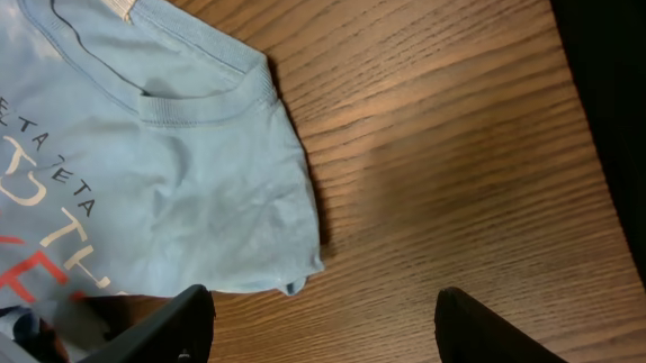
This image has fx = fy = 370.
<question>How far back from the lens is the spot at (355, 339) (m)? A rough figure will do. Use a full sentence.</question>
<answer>The spot at (355, 339) appears at a camera distance of 0.24 m.</answer>
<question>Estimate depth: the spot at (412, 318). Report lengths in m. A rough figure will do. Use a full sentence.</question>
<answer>The camera is separated from the spot at (412, 318) by 0.22 m.</answer>
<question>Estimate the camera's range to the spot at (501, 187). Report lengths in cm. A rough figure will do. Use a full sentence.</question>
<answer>The distance between the lens and the spot at (501, 187) is 19 cm.</answer>
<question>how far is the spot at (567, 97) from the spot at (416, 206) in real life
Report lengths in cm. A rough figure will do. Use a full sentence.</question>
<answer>The vector from the spot at (416, 206) to the spot at (567, 97) has a length of 9 cm.</answer>
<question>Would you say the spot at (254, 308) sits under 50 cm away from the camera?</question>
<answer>Yes</answer>
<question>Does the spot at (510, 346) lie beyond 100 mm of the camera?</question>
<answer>No</answer>
